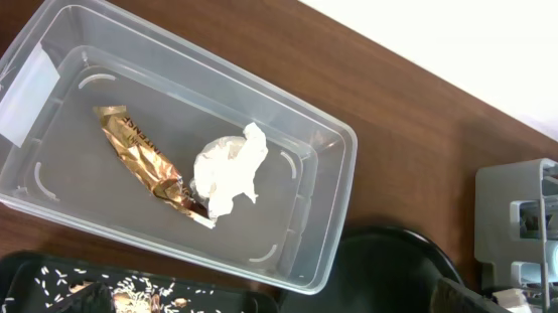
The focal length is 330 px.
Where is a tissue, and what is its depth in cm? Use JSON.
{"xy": [230, 159], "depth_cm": 36.2}
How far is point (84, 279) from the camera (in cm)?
32.3
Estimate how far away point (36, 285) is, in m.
0.31
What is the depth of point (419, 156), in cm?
54.7
